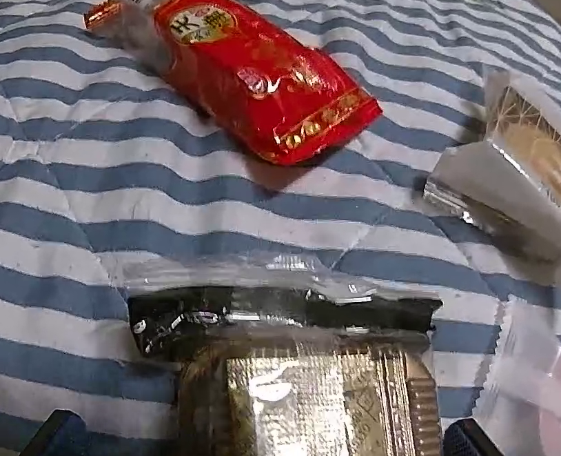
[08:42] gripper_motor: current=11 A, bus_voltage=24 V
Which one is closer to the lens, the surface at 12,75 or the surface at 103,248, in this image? The surface at 103,248
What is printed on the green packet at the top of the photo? That packet is red, not green; it has gold markings.
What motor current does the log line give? 11 A
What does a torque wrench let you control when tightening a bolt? How much torque is applied
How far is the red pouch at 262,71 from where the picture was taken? Roughly 140 mm
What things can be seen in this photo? Several wrapped packages on striped fabric
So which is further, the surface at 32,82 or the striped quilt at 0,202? The surface at 32,82
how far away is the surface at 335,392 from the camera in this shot Roughly 85 mm
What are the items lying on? They are lying on a quilted fabric with blue and white stripes.
